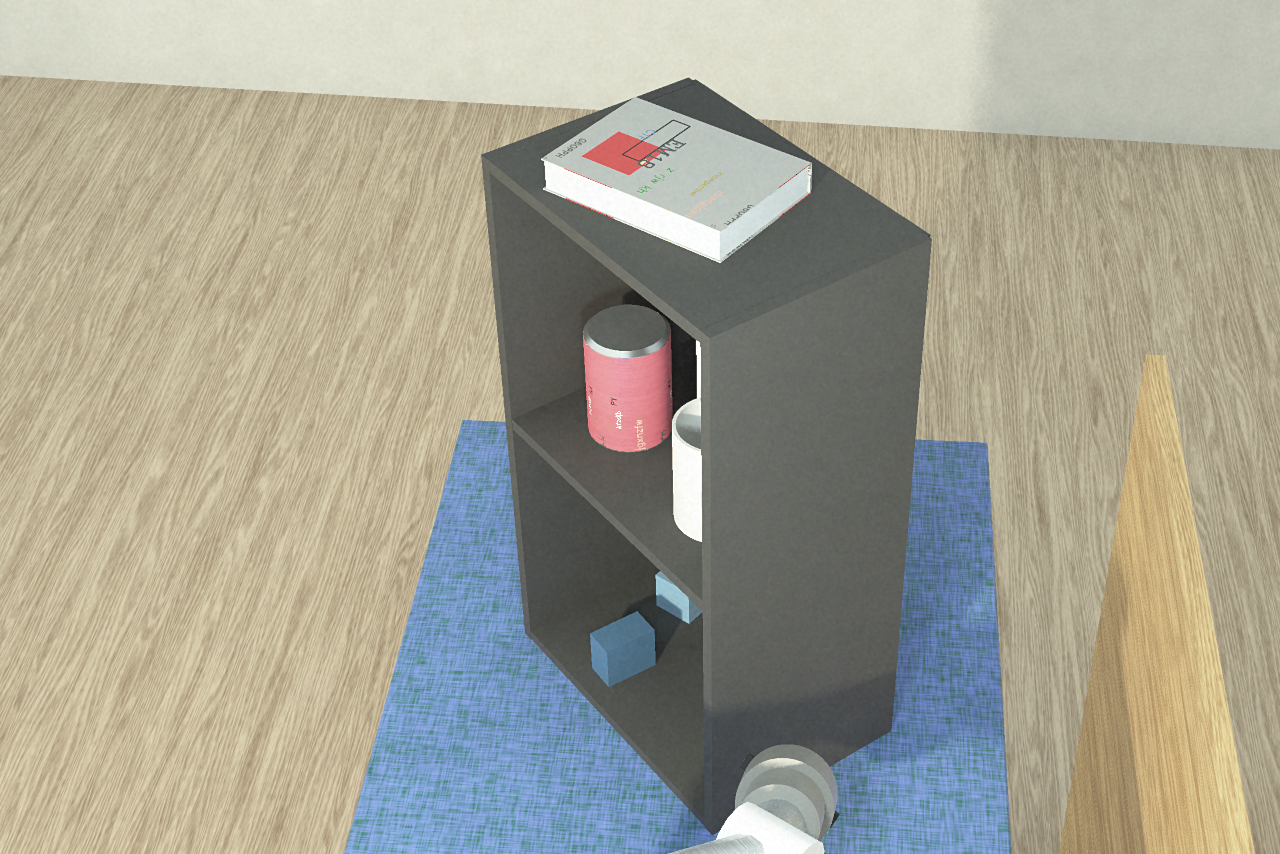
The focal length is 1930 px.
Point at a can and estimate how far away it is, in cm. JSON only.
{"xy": [628, 378], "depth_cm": 160.9}
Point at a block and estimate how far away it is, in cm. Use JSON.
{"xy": [623, 649], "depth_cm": 179.5}
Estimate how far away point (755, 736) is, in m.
1.647
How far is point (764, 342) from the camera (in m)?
1.383
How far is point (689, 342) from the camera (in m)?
1.786
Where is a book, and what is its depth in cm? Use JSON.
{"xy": [677, 178], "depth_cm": 145.8}
